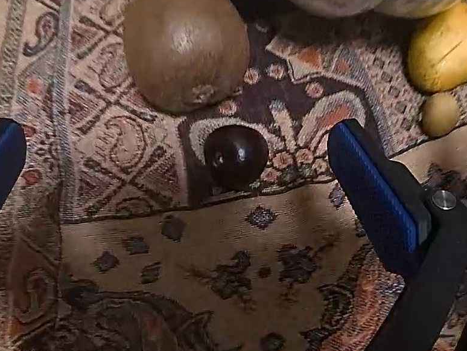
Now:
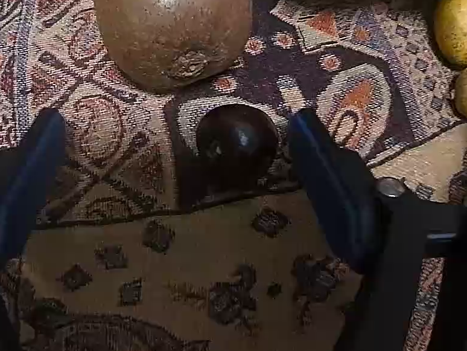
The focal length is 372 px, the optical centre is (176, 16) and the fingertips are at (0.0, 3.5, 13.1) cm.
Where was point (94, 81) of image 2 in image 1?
[121, 105]
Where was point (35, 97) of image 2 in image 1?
[71, 117]
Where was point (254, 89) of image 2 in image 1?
[250, 112]
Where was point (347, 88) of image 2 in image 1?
[328, 111]
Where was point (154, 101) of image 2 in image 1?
[170, 121]
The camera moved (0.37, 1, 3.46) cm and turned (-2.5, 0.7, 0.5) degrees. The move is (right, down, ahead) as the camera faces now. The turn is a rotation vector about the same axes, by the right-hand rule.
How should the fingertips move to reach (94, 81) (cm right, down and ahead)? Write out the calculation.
Same point in image 1: (121, 105)
Lens distortion: small
Without the rotation = (121, 105) rotated by (2.5, -0.7, -0.5) degrees = (118, 89)
Parallax in x = 118 − 94 = 24 px
Pixels from centre = 118 − 176 = -58 px
Depth = (focal length × move right − pixels from centre × move ahead) ÷ parallax = (372 × 0.37 − (-58) × 3.46) ÷ 24 = (137.64 − (-200.68)) ÷ 24 = 338.32 ÷ 24 = 14.1 cm
Right of the camera ≈ -3.2 cm
Down from the camera ≈ 2.6 cm
Offset = (right, down, depth) − fingertips = (-3.2, 2.6, 14.1) − (0.0, 3.5, 13.1) = (-3.2, -0.9, 1.0) cm
Between the fingers? maybe
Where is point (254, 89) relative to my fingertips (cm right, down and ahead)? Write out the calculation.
Same point in image 1: (250, 112)
Lens distortion: small
Without the rotation = (250, 112) rotated by (2.5, -0.7, -0.5) degrees = (245, 94)
Parallax in x = 245 − 254 = -9 px, too small to triangulate
Estimated depth ≈ 14.1 cm
Right of the camera = (x − centre x) × depth ÷ focal length = (254 − 176) × 14.1 ÷ 372 = 3.0 cm
Down from the camera = (y − centre y) × depth ÷ focal length = (89 − 16) × 14.1 ÷ 372 = 2.8 cm
Offset = (right, down, depth) − fingertips = (3.0, 2.8, 14.1) − (0.0, 3.5, 13.1) = (3.0, -0.7, 1.0) cm
Between the fingers? maybe
